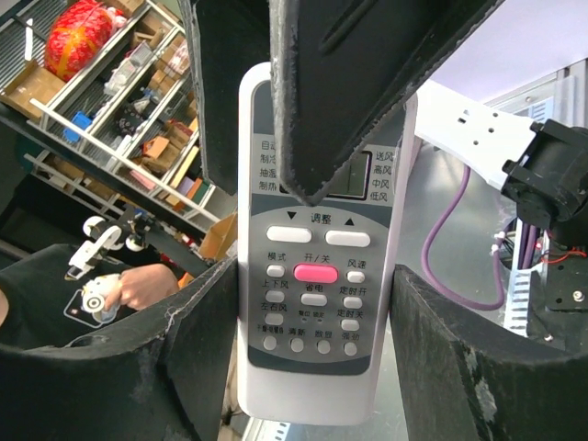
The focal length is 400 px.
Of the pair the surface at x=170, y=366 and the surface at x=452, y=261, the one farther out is the surface at x=452, y=261.
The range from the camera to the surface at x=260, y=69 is 11 centimeters.
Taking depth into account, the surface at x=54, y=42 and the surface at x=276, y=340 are 380 centimeters apart.
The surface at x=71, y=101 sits 326 centimeters from the camera.
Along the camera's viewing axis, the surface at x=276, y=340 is 14 centimeters out.
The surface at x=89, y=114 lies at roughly 334 centimeters from the camera.
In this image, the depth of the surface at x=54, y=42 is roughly 316 centimeters.
